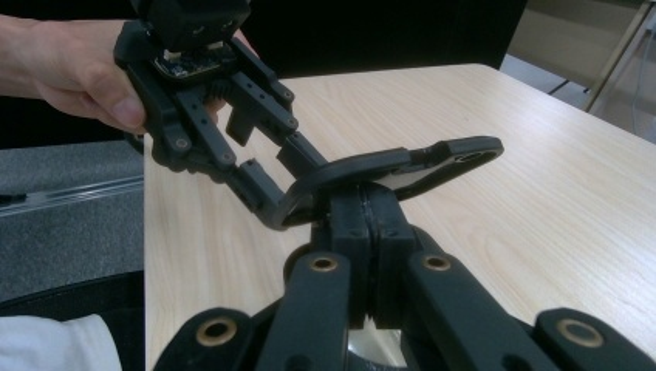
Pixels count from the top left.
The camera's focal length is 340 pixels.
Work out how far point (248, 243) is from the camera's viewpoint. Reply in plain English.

Somewhere near 0.26 meters.

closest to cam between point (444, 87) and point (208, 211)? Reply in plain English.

I'd say point (208, 211).

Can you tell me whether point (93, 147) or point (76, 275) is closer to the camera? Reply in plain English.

Point (76, 275) is closer.

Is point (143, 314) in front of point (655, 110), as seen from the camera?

yes

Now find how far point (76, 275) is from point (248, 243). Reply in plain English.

0.94 meters or so.

